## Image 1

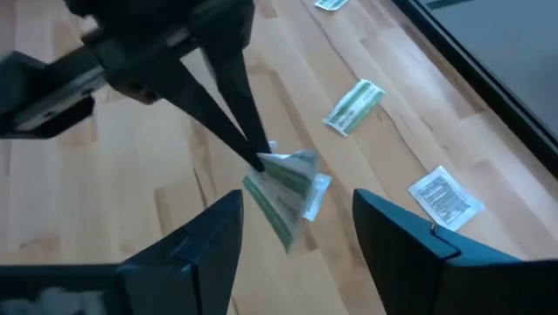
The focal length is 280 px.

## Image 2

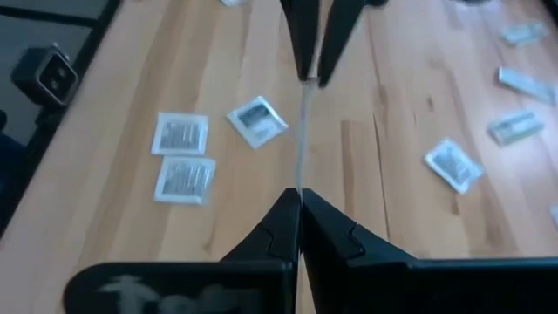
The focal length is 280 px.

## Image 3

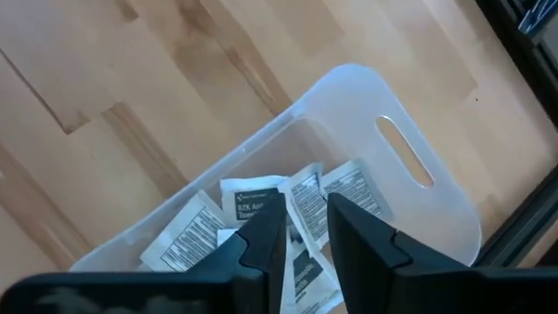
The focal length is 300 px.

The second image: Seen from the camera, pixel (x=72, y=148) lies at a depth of 30 cm.
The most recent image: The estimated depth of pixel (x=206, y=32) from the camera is 23 cm.
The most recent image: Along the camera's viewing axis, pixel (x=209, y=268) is 6 cm out.
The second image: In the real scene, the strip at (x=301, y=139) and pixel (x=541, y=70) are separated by 42 cm, point to point.
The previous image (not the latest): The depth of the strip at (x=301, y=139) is 33 cm.
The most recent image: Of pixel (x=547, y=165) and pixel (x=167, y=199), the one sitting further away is pixel (x=547, y=165).
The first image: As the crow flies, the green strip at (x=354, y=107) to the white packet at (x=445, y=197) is 14 cm.
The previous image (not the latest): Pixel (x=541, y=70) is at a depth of 44 cm.
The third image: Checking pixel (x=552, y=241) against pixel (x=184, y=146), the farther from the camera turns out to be pixel (x=552, y=241).
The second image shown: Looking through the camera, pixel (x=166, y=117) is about 33 cm away.
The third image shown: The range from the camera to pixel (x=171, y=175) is 22 cm.
